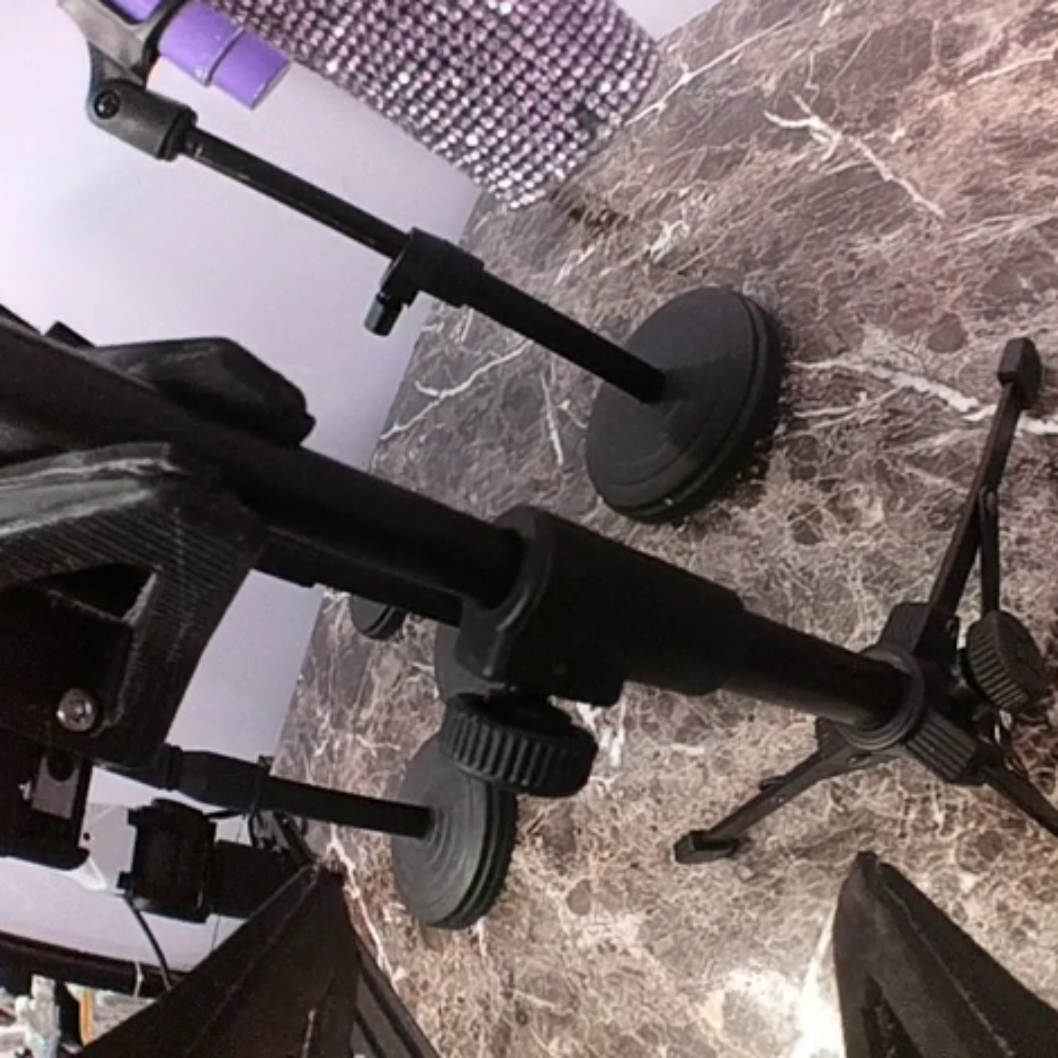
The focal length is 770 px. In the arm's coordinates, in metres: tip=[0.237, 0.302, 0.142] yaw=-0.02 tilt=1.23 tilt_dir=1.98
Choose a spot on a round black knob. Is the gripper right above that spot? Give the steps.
Round black knob: pixel (512, 741)
Spot straight below the gripper: (994, 901)
Error right in the image ~ 0.000 m
Error up in the image ~ 0.021 m
Image right, in the arm's axes = (cos(yaw), sin(yaw)) = (cos(-0.02), sin(-0.02)) = (1.000, -0.020)
Image up, in the arm's axes = (-sin(yaw), cos(yaw)) = (0.020, 1.000)
Move = error right * image right + error up * image up = 0.000 * (1.000, -0.020) + 0.021 * (0.020, 1.000) = (0.000, 0.021) m
New position = tip + move = (0.237, 0.302) + (0.000, 0.021) = (0.237, 0.323) m
Distance to move = sqrt(0.000**2 + 0.021**2) = 0.021 m
Lined up (within 0.02 m)? 0.021 >= 0.02, so no
